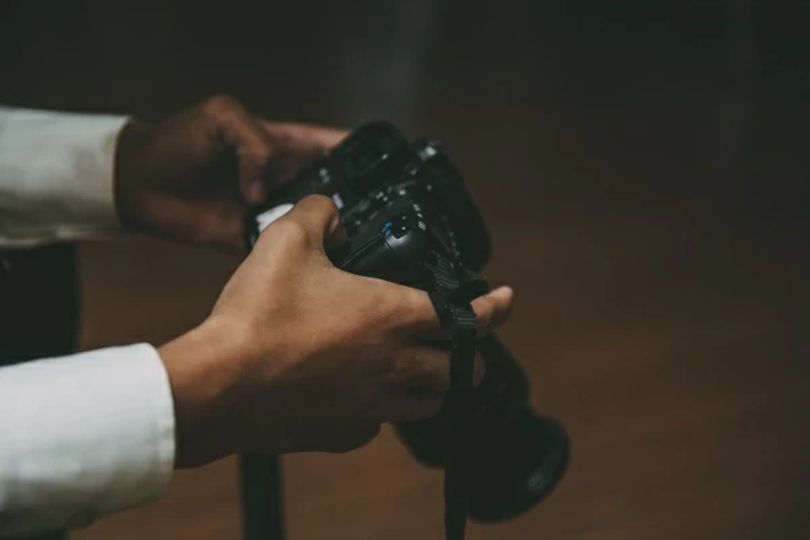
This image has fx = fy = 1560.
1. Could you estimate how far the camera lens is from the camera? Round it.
75 centimetres
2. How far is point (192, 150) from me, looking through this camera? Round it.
82 centimetres
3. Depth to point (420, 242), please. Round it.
66 centimetres
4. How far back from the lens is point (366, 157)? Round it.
74 centimetres
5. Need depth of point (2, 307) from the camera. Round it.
73 centimetres
